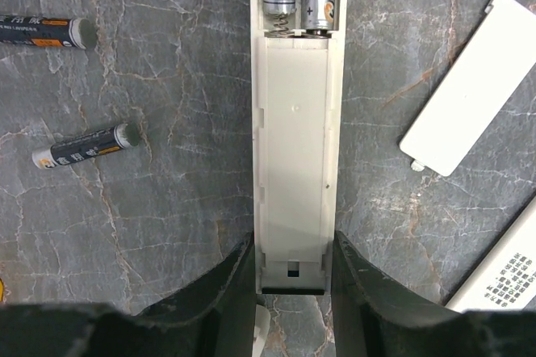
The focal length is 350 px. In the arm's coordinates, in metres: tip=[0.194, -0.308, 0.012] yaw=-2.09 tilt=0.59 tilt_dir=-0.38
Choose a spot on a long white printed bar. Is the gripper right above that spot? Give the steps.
Long white printed bar: pixel (512, 38)
Where the gripper would land: (294, 238)
Gap right in the picture ≈ 0.076 m
Gap up in the picture ≈ 0.078 m
Picture right, in the arm's axes = (cos(yaw), sin(yaw)) = (cos(-2.09), sin(-2.09)) = (-0.496, -0.868)
Picture up, in the arm's axes = (-sin(yaw), cos(yaw)) = (0.868, -0.496)
Move = gap right * picture right + gap up * picture up = 0.076 * (-0.496, -0.868) + 0.078 * (0.868, -0.496) = (0.030, -0.105) m
Target = tip + move = (0.194, -0.308) + (0.030, -0.105) = (0.224, -0.413) m
Length of the move = sqrt(0.030^2 + (-0.105)^2) = 0.109 m
Lined up (within 0.02 m)? 0.109 >= 0.02, so no
